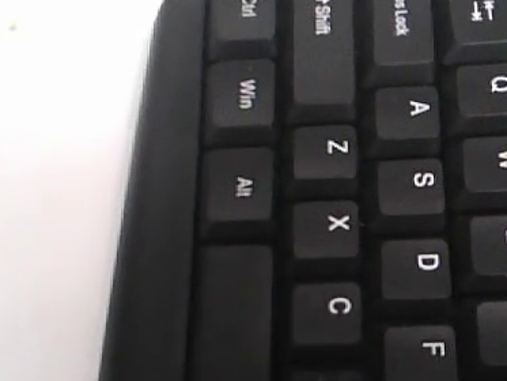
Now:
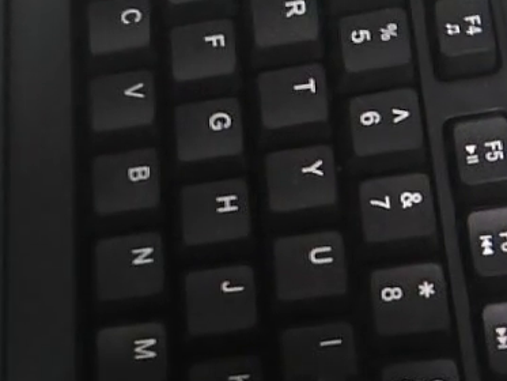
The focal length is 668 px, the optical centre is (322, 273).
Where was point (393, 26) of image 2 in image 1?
out of view
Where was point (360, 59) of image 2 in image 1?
out of view
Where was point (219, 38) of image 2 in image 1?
[438, 346]
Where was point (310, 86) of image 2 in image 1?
out of view
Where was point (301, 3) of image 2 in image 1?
out of view
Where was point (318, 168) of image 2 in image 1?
out of view
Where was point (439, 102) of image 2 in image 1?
out of view
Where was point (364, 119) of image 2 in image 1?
out of view
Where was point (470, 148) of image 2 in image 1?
out of view
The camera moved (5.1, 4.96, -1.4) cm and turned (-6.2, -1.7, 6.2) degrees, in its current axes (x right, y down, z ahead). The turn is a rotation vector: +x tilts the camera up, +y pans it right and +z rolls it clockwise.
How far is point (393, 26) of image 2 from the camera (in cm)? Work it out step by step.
Match in image 1: out of view, so can't triangulate
Depth ≈ 14.5 cm
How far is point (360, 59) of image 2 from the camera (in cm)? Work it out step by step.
Match in image 1: out of view, so can't triangulate
Depth ≈ 14.4 cm
